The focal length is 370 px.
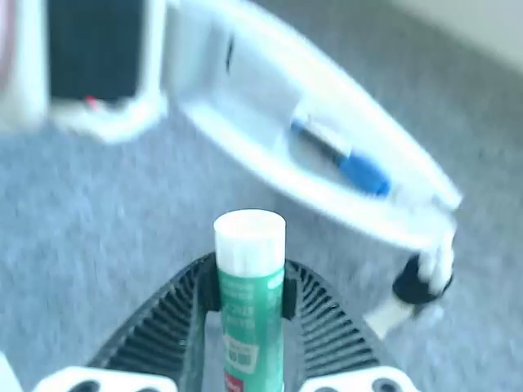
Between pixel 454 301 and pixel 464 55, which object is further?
pixel 464 55

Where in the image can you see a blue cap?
(365,174)

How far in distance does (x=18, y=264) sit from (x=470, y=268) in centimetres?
31.8

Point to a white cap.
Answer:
[250,236]

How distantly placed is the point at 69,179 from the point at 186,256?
12.4cm

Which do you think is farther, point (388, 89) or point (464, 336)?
point (388, 89)

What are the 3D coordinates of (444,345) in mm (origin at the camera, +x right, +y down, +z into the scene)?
(111, 96, 238)

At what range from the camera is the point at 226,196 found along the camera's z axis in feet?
0.971

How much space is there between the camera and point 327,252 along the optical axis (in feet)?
0.846

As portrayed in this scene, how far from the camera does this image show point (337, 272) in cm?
25.1

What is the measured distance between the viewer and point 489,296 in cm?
24.5

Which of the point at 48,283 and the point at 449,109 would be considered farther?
the point at 449,109

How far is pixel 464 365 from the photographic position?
23.3cm

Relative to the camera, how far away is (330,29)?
418 mm

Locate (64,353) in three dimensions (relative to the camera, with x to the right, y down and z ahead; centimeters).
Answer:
(-13.0, 9.9, 23.1)

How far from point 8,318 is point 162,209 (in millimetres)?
122

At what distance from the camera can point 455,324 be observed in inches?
9.46

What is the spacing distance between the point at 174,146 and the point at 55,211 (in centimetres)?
10.6

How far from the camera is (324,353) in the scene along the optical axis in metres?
0.084
